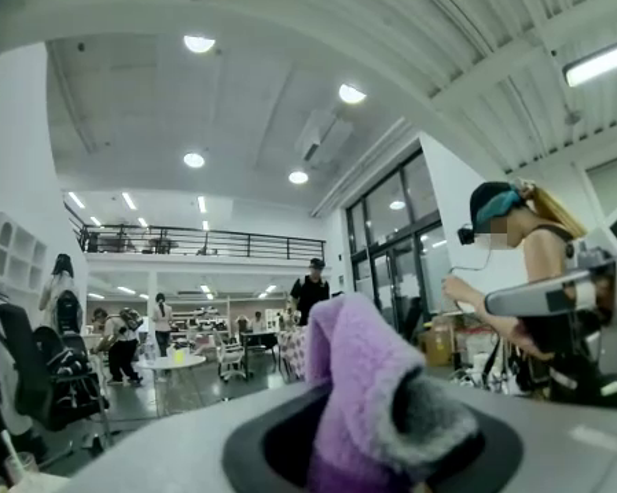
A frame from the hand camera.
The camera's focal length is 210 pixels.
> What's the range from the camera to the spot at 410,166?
185.1 in
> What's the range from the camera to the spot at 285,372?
126.6 in
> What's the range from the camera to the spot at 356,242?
254.9 in
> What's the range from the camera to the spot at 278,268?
254.2 in
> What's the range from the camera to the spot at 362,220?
248.4 in
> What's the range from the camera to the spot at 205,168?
254.3 in
